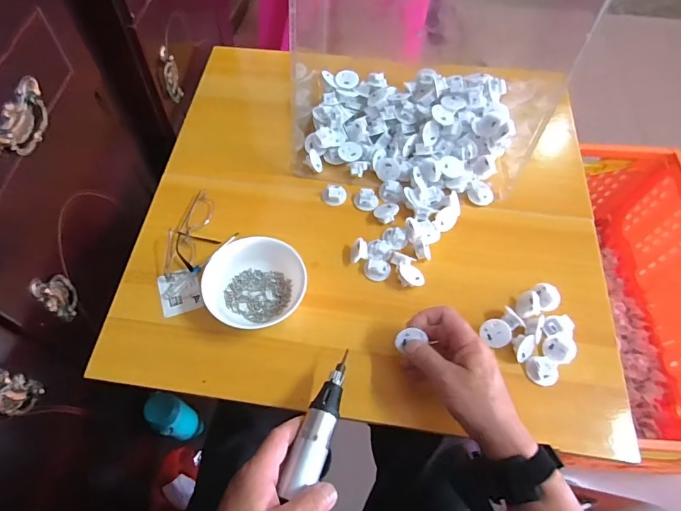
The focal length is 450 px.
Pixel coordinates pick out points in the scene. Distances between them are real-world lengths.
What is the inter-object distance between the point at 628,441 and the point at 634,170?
0.746 meters

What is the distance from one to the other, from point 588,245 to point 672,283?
50.7 centimetres

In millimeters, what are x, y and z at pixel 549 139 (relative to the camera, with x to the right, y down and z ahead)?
(293, -164, 656)

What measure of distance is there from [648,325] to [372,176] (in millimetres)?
760

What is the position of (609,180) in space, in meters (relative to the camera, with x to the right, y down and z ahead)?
(0.607, -0.171, 1.068)

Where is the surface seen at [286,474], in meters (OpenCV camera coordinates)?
(-0.048, 0.191, 0.386)

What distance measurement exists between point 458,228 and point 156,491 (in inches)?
28.07

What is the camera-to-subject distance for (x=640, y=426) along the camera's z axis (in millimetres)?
933

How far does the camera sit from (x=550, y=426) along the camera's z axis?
1.709ft

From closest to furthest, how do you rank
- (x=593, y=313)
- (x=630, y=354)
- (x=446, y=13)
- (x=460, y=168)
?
(x=593, y=313) < (x=460, y=168) < (x=630, y=354) < (x=446, y=13)

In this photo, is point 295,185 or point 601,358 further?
point 295,185

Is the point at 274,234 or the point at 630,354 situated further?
the point at 630,354

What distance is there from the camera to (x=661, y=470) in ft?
2.589

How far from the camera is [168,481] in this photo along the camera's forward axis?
79.4 centimetres

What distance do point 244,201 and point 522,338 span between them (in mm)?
386

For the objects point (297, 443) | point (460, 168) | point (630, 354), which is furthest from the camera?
point (630, 354)

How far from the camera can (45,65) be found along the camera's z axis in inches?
16.38

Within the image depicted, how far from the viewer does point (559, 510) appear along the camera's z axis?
374 millimetres

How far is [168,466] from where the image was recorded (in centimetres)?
80.9

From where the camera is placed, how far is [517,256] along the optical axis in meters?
0.590

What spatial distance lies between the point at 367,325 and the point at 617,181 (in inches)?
32.97

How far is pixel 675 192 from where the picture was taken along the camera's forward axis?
0.964 metres

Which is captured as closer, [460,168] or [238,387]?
[238,387]
